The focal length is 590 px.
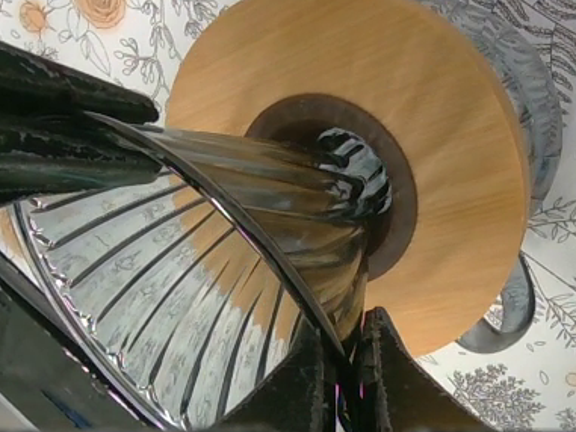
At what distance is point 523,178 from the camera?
15.0 centimetres

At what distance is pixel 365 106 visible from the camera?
0.539 feet

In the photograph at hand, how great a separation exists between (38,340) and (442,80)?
0.434 meters

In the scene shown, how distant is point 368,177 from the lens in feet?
0.574

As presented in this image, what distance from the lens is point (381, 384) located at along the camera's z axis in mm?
91

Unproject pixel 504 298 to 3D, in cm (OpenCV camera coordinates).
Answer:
(10.5, 4.0, 27.7)

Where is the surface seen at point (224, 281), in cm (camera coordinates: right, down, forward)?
(-2.0, 2.1, 19.0)

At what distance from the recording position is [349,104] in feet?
0.545

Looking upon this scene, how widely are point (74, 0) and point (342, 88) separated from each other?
0.239 metres

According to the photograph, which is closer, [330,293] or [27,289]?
[330,293]

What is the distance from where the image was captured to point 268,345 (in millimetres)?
183

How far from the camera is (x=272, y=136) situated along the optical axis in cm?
18.4

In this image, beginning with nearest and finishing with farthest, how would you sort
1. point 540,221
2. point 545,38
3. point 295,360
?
1. point 295,360
2. point 545,38
3. point 540,221

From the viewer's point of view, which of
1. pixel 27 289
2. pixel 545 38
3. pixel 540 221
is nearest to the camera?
pixel 545 38

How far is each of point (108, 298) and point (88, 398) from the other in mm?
343

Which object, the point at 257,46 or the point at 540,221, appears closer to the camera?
the point at 257,46

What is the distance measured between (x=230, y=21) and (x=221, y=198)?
0.258ft

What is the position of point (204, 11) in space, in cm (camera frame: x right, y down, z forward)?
(-4.0, -10.2, 30.7)

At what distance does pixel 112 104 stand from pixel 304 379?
0.073m

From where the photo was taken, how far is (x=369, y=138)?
0.167 metres

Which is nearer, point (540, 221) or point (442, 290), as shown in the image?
point (442, 290)

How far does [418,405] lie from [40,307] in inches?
17.81

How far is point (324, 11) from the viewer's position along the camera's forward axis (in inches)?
6.37
